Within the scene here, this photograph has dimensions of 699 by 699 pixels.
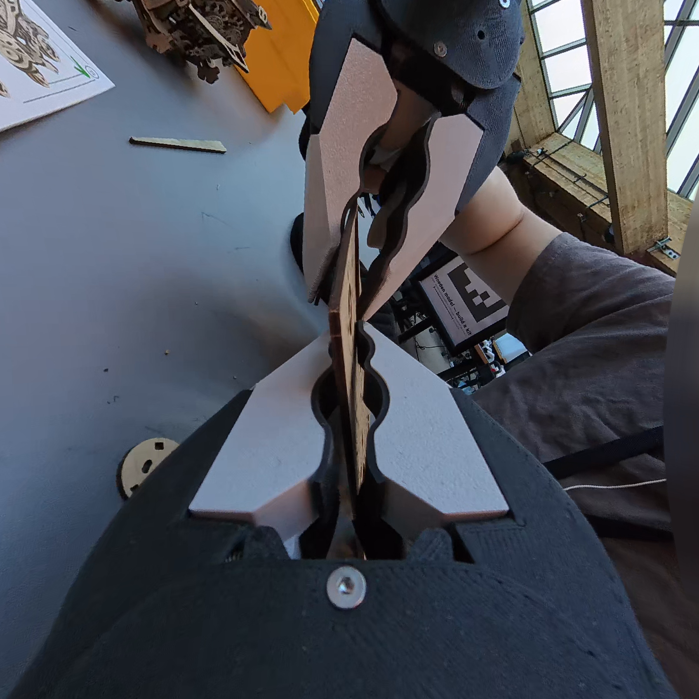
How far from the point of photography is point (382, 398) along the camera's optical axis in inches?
3.71

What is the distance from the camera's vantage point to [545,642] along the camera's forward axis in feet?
0.141

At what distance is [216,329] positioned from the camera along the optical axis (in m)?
0.181

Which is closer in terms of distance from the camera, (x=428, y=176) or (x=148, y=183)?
(x=428, y=176)

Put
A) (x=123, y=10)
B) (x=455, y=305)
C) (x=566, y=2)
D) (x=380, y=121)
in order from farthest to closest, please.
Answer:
(x=566, y=2) > (x=455, y=305) > (x=123, y=10) > (x=380, y=121)

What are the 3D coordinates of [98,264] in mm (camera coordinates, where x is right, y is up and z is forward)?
(-103, 35, 140)

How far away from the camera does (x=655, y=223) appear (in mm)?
4432

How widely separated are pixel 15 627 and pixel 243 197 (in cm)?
27.1

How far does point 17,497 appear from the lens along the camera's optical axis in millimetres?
90

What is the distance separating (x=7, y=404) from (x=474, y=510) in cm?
12.7

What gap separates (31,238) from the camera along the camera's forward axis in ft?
0.404

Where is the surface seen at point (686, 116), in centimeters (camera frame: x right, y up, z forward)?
(452.1, 311.0, 443.7)

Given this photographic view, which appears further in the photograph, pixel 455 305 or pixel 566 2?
pixel 566 2

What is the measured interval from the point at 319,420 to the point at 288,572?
1.48 inches

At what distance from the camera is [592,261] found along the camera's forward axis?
1.166 feet

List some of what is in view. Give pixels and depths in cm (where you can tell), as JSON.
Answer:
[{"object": "loose wooden strip", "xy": [177, 144], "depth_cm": 22.3}, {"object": "thin laser-cut wooden sheet", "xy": [348, 285]}, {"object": "yellow box", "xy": [277, 58], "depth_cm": 38.8}, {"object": "built wooden model", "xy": [183, 7], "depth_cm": 22.6}]

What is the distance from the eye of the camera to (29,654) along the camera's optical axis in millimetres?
79

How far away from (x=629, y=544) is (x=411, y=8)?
33.5 centimetres
